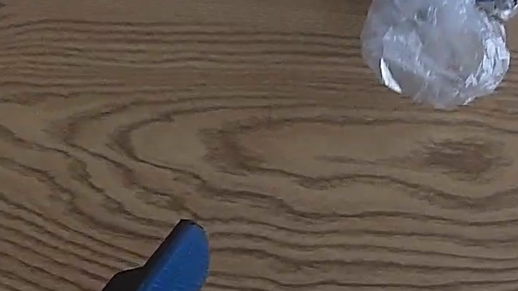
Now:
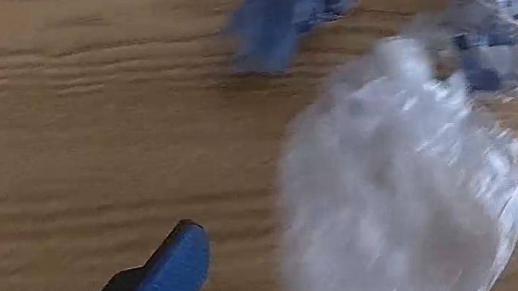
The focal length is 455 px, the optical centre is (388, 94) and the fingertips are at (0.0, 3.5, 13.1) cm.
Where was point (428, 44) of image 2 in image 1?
out of view
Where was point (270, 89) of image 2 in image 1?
out of view
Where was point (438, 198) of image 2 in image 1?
[450, 27]
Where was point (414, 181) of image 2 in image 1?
[438, 18]
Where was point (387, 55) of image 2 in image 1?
out of view
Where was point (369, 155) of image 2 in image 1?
[414, 7]
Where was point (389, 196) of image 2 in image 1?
[424, 23]
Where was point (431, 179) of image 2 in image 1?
[448, 18]
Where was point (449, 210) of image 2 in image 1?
[457, 34]
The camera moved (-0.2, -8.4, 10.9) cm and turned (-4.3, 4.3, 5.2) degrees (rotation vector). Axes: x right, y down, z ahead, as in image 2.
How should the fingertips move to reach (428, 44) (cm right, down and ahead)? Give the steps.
Match in image 1: out of view, so can't triangulate
Depth by eye ≈ 17.5 cm
Right of the camera = (x - centre x) · depth / focal length = (428 - 388) · 17.5 / 455 = 1.5 cm
Down from the camera = (y - centre y) · depth / focal length = (44 - 94) · 17.5 / 455 = -1.9 cm
Offset = (right, down, depth) - fingertips = (1.5, -1.9, 17.5) - (0.0, 3.5, 13.1) = (1.5, -5.4, 4.4) cm
Is that point where the fingertips would close? no
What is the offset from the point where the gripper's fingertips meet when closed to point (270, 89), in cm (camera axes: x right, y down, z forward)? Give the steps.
Match in image 1: out of view, so can't triangulate
Depth by eye ≈ 17.7 cm
Right of the camera = (x - centre x) · depth / focal length = (270 - 388) · 17.7 / 455 = -4.6 cm
Down from the camera = (y - centre y) · depth / focal length = (89 - 94) · 17.7 / 455 = -0.2 cm
Offset = (right, down, depth) - fingertips = (-4.6, -0.2, 17.7) - (0.0, 3.5, 13.1) = (-4.6, -3.7, 4.6) cm
Is that point where the fingertips would close? no
